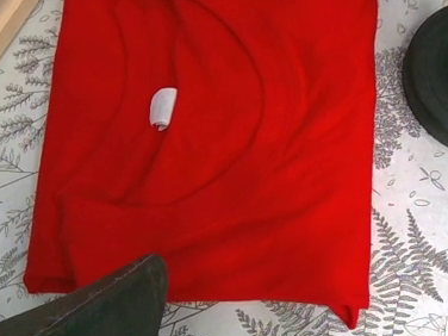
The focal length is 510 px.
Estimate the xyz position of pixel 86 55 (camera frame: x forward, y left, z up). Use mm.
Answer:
(343, 82, 69)

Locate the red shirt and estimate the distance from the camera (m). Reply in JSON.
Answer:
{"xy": [211, 106], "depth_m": 0.318}

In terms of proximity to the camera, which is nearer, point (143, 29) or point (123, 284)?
point (123, 284)

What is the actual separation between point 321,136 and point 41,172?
167 mm

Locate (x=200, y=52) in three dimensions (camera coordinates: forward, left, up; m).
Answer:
(0.327, 0.012, 0.070)

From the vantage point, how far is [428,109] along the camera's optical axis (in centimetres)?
30.9

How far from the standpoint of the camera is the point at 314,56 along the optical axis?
0.318 metres

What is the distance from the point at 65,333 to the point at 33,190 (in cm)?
26.3

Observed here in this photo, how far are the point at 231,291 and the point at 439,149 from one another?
16.0cm

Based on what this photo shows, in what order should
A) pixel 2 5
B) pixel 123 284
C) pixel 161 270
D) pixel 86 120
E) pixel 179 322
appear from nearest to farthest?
pixel 123 284, pixel 161 270, pixel 179 322, pixel 86 120, pixel 2 5

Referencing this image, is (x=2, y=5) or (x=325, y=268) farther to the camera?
(x=2, y=5)

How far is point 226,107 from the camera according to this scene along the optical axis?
0.317 m

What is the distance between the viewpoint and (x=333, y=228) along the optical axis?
0.951ft

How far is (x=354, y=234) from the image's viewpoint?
0.289 meters

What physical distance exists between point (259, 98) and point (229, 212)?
2.85 inches

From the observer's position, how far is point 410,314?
0.954ft

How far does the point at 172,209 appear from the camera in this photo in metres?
0.306

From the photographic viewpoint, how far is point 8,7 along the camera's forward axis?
1.187 feet
